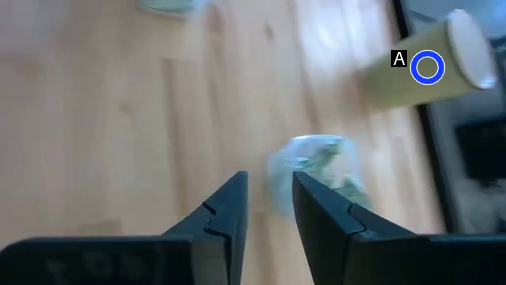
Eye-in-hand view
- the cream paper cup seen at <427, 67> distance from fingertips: 0.283 meters
